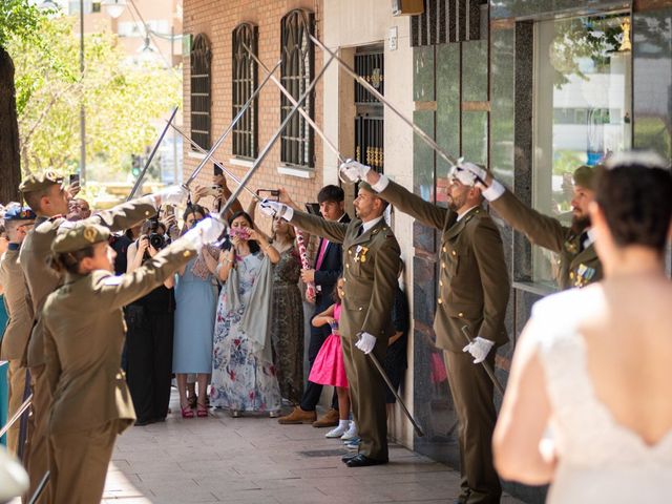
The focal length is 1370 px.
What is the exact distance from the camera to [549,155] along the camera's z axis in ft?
24.8

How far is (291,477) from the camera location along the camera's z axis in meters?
8.33

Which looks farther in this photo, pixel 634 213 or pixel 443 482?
pixel 443 482

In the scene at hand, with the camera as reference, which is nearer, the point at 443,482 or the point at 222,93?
the point at 443,482

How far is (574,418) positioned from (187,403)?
7.54 meters

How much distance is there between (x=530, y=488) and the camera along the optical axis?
7348mm

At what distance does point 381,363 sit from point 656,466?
5.55 meters

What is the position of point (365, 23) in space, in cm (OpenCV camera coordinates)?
(22, -165, 988)

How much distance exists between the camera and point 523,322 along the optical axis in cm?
746

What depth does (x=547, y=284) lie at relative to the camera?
24.8 feet

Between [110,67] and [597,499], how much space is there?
1320 inches

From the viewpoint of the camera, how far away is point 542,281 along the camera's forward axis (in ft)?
25.0

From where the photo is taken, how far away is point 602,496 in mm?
3133

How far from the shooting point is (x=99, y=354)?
5.74m

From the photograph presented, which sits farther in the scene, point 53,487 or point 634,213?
point 53,487

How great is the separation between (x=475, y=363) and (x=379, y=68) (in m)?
3.23

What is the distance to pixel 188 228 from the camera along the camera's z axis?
10023mm

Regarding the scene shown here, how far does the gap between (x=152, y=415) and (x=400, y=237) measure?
7.72 ft

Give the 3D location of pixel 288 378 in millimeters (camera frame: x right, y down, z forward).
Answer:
(-366, 971, 10484)

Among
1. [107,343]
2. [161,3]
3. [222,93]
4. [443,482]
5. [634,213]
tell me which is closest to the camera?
[634,213]

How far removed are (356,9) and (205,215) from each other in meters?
1.90

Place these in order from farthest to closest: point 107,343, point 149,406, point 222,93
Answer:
point 222,93 > point 149,406 > point 107,343

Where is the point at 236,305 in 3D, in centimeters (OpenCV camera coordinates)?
(-75, 40, 1027)
